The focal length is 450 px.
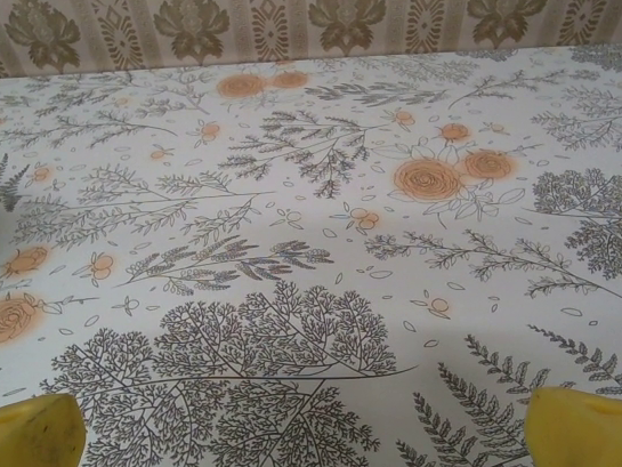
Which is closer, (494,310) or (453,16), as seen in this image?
(494,310)

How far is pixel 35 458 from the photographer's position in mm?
76

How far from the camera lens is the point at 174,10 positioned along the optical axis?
0.401 m

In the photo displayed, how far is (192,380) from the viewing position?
0.615 ft

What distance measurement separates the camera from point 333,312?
20.9 cm

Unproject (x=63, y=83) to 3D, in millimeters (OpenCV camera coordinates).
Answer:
(-218, -132, 386)

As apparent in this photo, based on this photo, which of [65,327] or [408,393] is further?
[65,327]

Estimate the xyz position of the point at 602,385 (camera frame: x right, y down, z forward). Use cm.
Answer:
(11.7, 6.1, 17.9)

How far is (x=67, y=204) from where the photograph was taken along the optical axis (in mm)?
271

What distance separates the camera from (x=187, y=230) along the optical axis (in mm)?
252

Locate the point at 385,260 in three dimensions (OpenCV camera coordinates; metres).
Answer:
(0.038, 0.014, 0.230)

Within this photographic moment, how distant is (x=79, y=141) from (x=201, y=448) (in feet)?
0.818

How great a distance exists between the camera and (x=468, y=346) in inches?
7.63

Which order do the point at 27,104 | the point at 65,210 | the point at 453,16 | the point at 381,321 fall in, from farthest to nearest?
the point at 453,16
the point at 27,104
the point at 65,210
the point at 381,321

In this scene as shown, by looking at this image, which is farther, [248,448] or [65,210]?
[65,210]

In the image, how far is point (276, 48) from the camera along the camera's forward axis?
0.427m

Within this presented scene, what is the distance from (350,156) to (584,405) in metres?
0.229

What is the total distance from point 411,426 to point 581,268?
0.121 metres

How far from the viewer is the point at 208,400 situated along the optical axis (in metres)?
0.181

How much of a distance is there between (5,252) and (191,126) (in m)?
0.149

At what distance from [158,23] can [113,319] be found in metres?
0.310

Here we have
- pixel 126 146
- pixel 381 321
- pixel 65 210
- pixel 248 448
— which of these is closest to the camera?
pixel 248 448

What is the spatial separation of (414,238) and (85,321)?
0.172 meters
